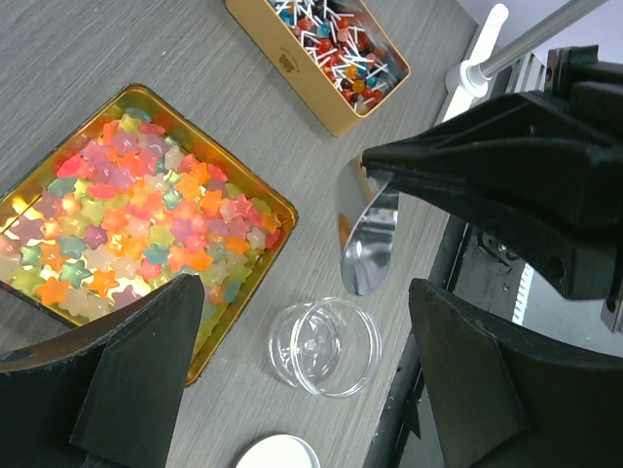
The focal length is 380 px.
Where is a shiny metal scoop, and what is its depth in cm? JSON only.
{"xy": [366, 204], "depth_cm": 18.3}
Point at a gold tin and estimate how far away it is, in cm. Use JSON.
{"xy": [137, 97], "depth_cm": 30.0}
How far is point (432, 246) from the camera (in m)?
0.471
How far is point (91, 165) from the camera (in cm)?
29.6
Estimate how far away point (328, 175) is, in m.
0.419
